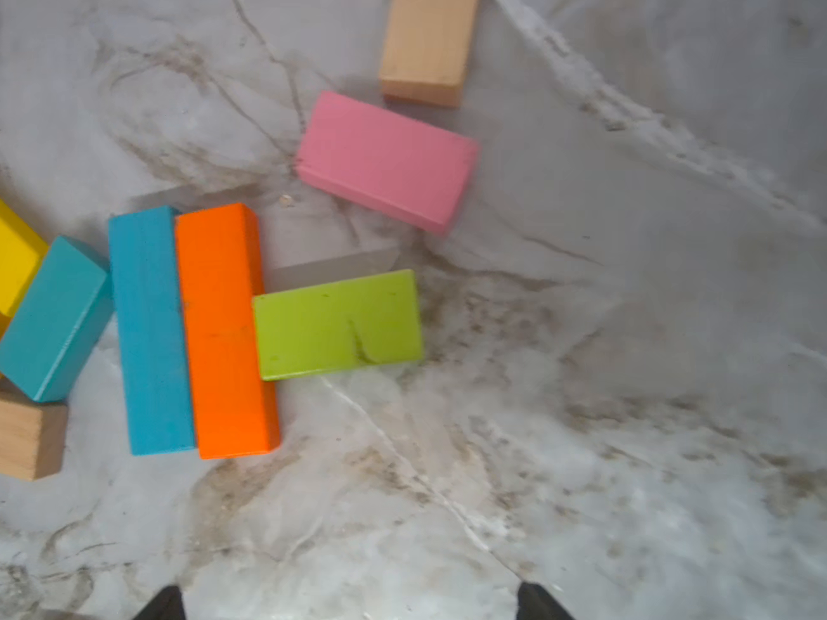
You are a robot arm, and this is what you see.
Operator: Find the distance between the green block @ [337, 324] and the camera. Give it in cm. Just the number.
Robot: 15.2
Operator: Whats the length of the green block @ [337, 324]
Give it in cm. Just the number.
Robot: 5.9
